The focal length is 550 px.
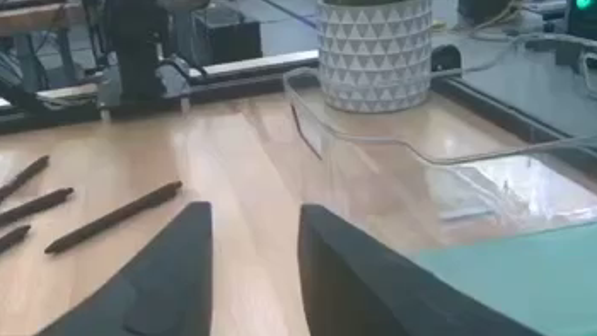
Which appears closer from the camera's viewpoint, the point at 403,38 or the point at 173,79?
the point at 403,38

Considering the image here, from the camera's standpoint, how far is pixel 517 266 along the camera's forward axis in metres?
0.33

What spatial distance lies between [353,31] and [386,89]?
8.1 centimetres

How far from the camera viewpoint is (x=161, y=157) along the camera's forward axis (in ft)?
2.00

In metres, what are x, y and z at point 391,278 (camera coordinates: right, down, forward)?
(0.013, 0.016, 0.082)

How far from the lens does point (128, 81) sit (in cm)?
71.3

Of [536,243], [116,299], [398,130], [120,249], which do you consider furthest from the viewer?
[398,130]

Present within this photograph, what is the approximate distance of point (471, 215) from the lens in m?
0.46

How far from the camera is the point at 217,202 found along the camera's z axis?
50.2 centimetres

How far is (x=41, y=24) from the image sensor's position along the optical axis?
1916 millimetres

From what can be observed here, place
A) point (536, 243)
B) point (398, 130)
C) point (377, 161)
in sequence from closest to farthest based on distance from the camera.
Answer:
1. point (536, 243)
2. point (377, 161)
3. point (398, 130)

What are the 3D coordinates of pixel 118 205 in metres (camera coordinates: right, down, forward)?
(-0.172, 0.036, 0.510)

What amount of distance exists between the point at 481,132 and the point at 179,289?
57.8 centimetres

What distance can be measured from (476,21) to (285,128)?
3660 millimetres

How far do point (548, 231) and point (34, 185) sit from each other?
0.48 m

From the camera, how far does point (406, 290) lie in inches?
3.10

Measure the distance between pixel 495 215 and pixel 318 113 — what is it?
297 millimetres

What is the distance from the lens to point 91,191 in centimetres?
54.0

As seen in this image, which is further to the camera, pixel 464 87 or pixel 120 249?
pixel 464 87

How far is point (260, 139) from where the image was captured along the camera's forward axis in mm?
637

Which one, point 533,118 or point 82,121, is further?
point 82,121

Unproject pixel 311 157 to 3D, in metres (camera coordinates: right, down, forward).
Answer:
(0.011, -0.011, 0.582)

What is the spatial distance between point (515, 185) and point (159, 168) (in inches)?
13.38
